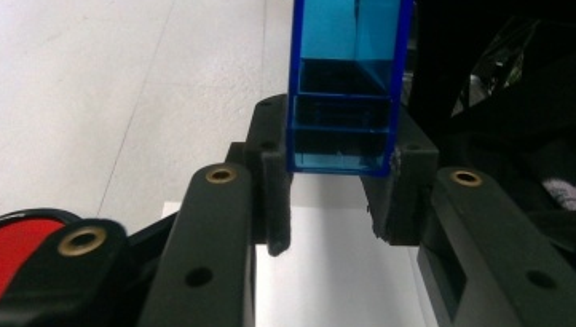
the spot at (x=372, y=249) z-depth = 20.8 centimeters
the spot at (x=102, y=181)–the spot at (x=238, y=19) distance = 20.9 centimeters
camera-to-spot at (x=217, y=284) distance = 5.3 centimeters
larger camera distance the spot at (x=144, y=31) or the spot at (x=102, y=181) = the spot at (x=144, y=31)
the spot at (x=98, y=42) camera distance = 29.9 centimeters
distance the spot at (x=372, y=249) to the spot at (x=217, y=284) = 17.0 centimeters
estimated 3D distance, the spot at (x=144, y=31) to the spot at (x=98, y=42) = 4.0 centimeters
